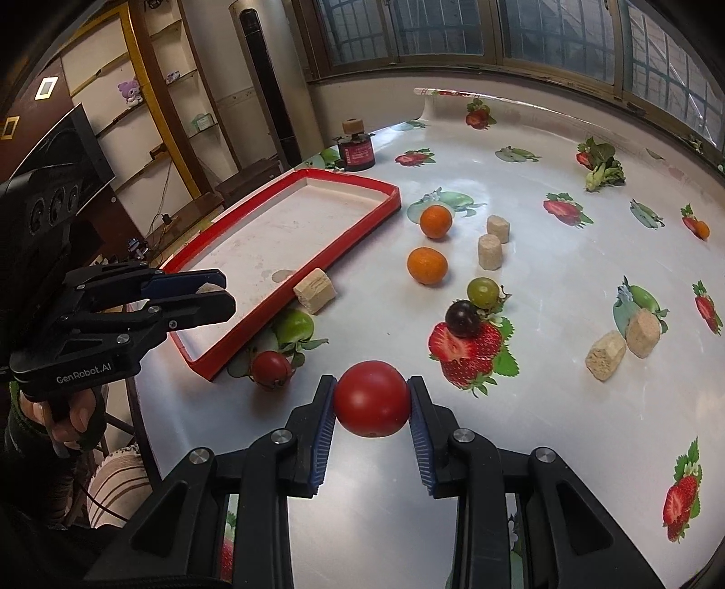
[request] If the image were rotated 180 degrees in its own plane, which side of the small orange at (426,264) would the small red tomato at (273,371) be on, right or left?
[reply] right
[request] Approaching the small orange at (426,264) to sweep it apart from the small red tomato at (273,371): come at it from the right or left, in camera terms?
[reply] left
